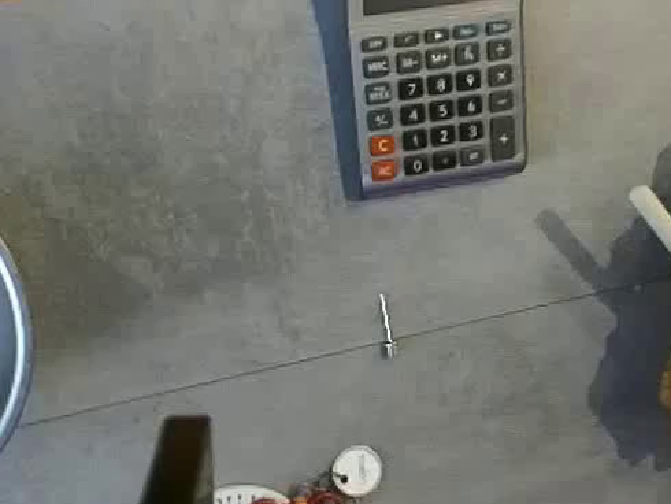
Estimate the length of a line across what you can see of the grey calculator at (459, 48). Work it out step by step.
Actual size ≈ 9.8 cm
Edge pixels: (350, 54), (521, 46)
Apparent size = √((521 − 350)² + (54 − 46)²) = 171 px
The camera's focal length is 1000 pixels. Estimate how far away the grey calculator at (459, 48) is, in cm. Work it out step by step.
Distance = focal length × actual size ÷ apparent size = 1000 × 9.8 ÷ 171 = 57.3 cm
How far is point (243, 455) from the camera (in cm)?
60.2
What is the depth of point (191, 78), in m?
0.537
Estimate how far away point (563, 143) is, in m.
0.599
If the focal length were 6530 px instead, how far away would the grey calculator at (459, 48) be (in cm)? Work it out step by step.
Distance = focal length × actual size ÷ apparent size = 6530 × 9.8 ÷ 171 = 374.2 cm
